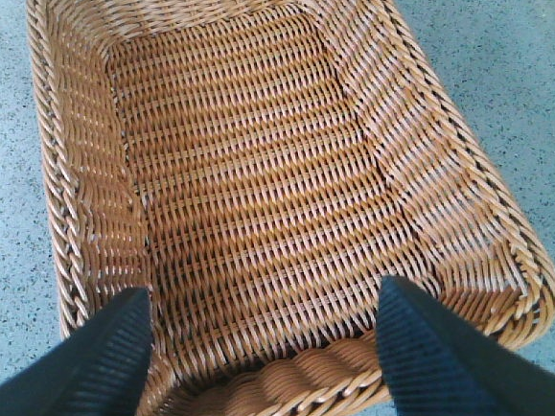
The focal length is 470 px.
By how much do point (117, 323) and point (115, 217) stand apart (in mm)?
205

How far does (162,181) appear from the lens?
322mm

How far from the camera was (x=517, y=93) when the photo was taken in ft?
1.22

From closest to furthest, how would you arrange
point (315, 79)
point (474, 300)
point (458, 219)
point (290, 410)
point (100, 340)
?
1. point (100, 340)
2. point (290, 410)
3. point (474, 300)
4. point (458, 219)
5. point (315, 79)

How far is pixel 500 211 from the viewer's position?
256 millimetres

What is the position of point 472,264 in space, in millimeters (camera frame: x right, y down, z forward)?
(112, 32, 274)

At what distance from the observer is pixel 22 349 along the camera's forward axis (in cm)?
28.9

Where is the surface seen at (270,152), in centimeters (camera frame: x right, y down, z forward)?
(-0.5, -3.9, 33.2)

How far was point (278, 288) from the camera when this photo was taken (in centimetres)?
29.1

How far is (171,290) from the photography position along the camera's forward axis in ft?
0.95

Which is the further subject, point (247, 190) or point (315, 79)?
point (315, 79)

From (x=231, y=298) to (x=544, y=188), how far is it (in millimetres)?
234

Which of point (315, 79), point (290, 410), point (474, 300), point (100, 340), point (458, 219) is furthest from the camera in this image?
point (315, 79)

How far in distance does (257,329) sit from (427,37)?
0.28m

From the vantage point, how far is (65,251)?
24.4 cm

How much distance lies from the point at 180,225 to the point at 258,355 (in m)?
0.10

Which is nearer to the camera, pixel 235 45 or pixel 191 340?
pixel 191 340

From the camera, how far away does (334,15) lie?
0.36 metres

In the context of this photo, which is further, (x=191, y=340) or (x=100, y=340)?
(x=191, y=340)

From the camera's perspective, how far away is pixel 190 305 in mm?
286

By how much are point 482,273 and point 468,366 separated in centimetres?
20.9

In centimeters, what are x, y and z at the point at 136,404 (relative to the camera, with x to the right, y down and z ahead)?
(-3.1, 4.3, 10.5)
